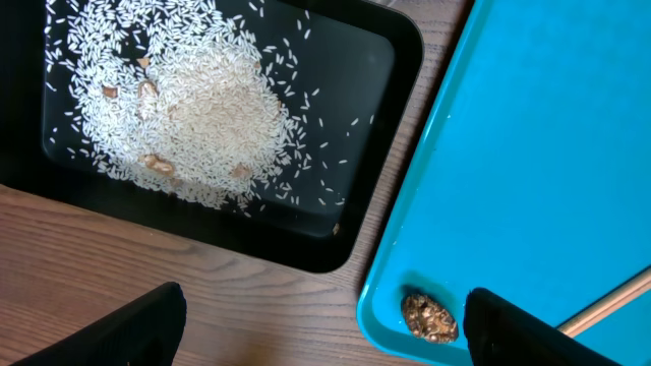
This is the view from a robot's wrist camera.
the surface at x=329, y=156 depth:
25.8 cm
farther item, the surface at x=105, y=313 vs the surface at x=164, y=77:
the surface at x=105, y=313
the surface at x=248, y=99 depth from viewpoint:
24.1 cm
relative depth the surface at x=495, y=238 wrt the surface at x=311, y=26:
4.9 cm
